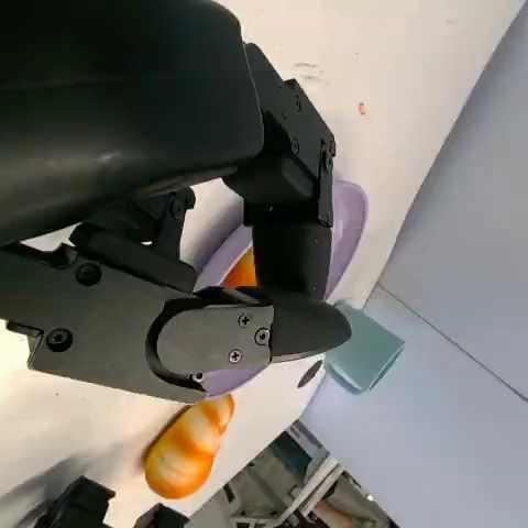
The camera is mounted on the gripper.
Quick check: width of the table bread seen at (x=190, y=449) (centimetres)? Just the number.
5.1
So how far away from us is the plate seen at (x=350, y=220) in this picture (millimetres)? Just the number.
361
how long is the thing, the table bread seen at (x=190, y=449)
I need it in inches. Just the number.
4.0
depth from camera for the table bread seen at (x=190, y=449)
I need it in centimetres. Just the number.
35.4
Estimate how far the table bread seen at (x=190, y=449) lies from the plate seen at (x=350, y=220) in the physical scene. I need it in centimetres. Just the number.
23.0
